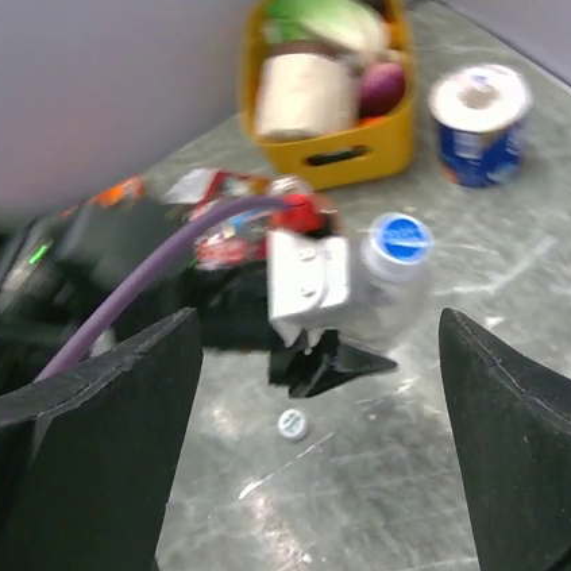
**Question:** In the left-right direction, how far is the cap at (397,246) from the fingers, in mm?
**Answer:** right by 35

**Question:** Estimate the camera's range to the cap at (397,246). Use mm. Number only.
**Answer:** 270

